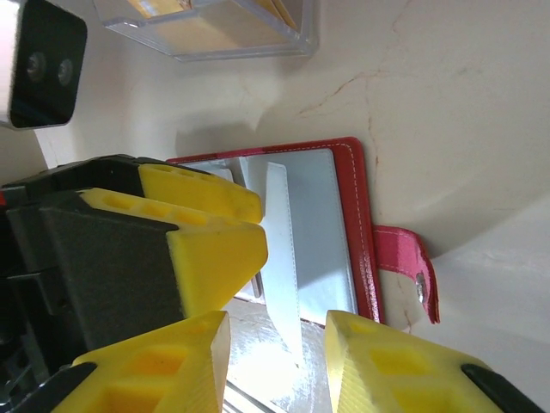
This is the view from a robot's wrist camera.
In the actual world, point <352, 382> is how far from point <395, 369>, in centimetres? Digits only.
1.4

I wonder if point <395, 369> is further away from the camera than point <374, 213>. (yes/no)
No

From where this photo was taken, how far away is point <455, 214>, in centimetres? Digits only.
12.6

